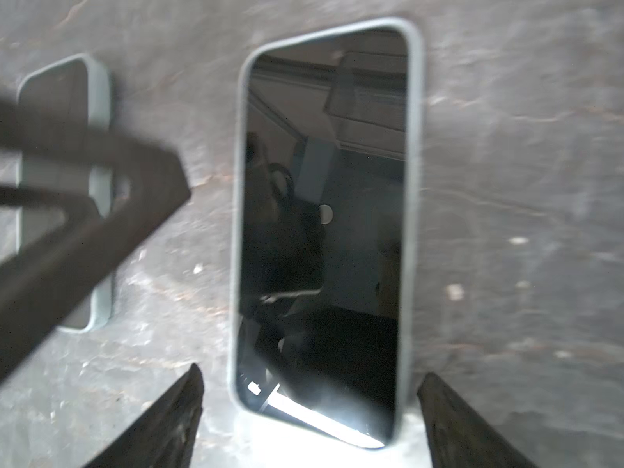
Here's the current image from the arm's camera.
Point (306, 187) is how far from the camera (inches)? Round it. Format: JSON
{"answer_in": 5}
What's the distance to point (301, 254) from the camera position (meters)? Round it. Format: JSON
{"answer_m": 0.12}
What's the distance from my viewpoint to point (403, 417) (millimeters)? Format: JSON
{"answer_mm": 102}
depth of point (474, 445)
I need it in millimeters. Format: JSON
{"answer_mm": 64}
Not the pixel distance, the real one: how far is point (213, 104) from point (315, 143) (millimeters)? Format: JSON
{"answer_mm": 61}
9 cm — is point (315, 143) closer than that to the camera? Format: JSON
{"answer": false}
